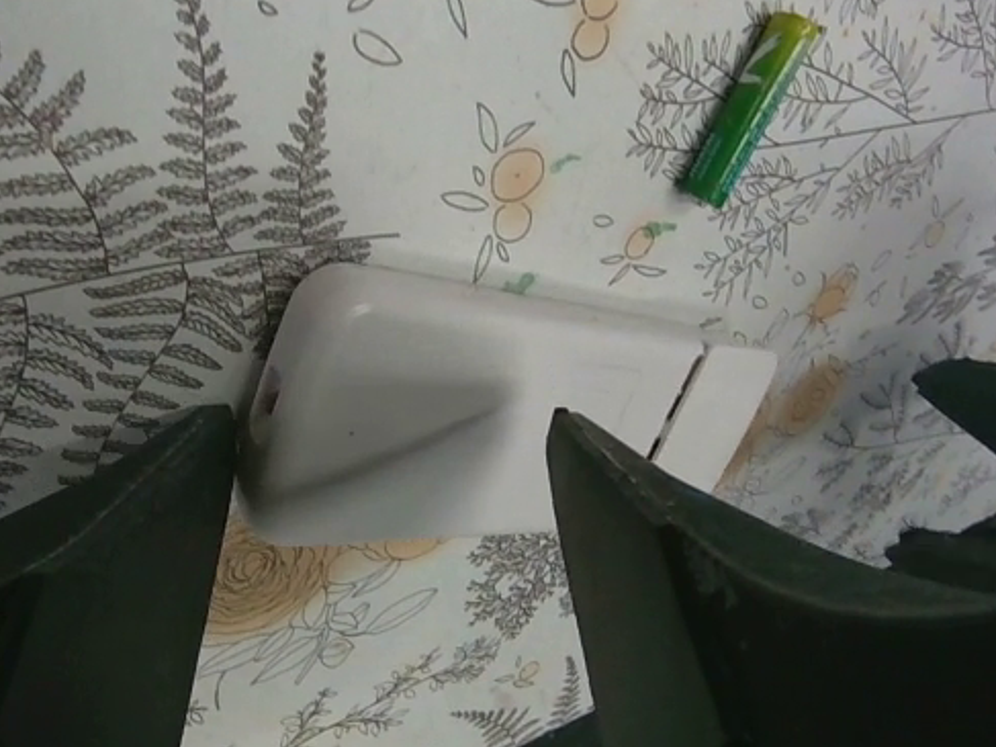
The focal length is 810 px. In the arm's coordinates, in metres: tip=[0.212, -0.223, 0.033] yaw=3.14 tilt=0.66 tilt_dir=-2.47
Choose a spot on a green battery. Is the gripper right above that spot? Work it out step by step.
Green battery: pixel (751, 105)
Where the gripper would land: (389, 425)
Offset right in the image ≈ 0.093 m
Offset up in the image ≈ 0.048 m
Image right, in the arm's axes = (cos(yaw), sin(yaw)) = (cos(3.14), sin(3.14)) = (-1.000, 0.002)
Image up, in the arm's axes = (-sin(yaw), cos(yaw)) = (-0.002, -1.000)
Move = offset right × image right + offset up × image up = 0.093 × (-1.000, 0.002) + 0.048 × (-0.002, -1.000) = (-0.093, -0.048) m
New position = tip + move = (0.212, -0.223) + (-0.093, -0.048) = (0.119, -0.271) m
Length of the move = √((-0.093)² + (-0.048)²) = 0.105 m
Lined up (within 0.02 m)? 0.105 ≥ 0.02, so no
